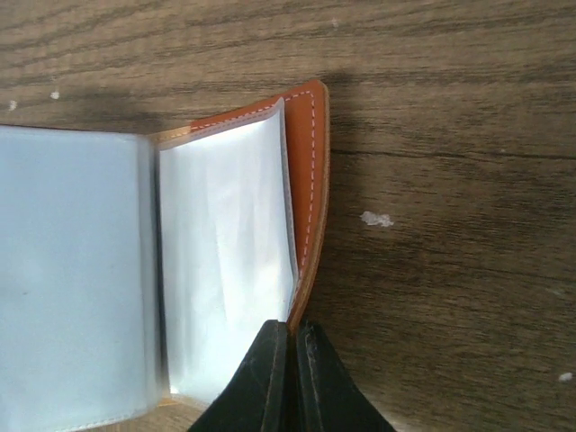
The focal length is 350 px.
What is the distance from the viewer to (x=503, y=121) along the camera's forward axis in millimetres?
92

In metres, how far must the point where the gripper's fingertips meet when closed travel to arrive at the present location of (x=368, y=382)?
0.032

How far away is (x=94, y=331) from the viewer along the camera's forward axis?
113 mm

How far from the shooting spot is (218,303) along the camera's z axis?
12.1cm

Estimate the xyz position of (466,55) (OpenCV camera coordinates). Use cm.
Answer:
(5.0, -4.4, 9.6)

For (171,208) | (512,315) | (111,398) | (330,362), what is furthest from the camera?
(171,208)

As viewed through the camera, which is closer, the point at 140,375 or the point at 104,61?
the point at 140,375

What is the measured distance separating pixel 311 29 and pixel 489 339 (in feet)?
0.351

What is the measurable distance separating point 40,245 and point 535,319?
0.143m

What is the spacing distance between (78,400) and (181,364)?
0.109ft

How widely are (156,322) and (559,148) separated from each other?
13.5 cm

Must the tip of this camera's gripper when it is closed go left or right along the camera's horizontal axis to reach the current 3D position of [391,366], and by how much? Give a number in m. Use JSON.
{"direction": "right", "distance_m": 0.030}

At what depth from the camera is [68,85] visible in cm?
16.0

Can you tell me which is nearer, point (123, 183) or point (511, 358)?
point (511, 358)

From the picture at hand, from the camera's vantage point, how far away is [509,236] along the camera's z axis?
9.2 centimetres

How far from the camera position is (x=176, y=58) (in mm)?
135

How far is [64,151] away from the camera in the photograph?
0.112m

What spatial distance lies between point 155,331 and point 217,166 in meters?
0.064

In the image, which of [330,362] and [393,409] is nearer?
[330,362]

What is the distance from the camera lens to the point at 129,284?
11.9 centimetres

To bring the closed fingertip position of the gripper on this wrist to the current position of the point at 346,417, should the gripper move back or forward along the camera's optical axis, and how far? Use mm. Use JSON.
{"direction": "back", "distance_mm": 43}

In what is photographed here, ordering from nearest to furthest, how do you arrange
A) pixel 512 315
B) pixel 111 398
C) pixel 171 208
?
pixel 512 315 < pixel 111 398 < pixel 171 208

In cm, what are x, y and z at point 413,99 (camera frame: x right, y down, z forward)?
(3.7, -3.4, 10.1)

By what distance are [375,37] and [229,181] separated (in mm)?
64

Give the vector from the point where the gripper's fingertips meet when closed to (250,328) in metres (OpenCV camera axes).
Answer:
(-0.013, 0.001, 0.017)

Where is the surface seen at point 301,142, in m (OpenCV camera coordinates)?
(0.004, -0.022, 0.105)

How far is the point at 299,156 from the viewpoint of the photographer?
105mm
